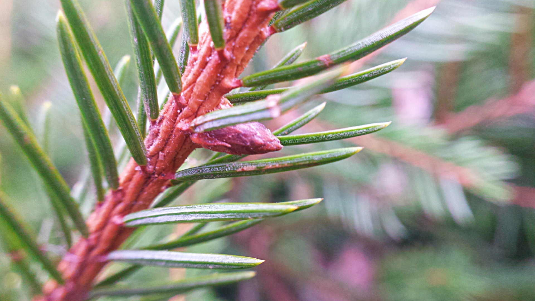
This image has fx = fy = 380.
Based on this photo, what's the distance between the surface at (228, 2) and the green pine needle located at (340, 54), in millimetres? A rough figure will do.
approx. 11 millimetres

The green pine needle located at (340, 54) is how far from the camera, in millimetres? A rough figure will do.
approx. 29 millimetres

Is the surface at (75, 76) at less than 20 millimetres from the camera? True or false?
false

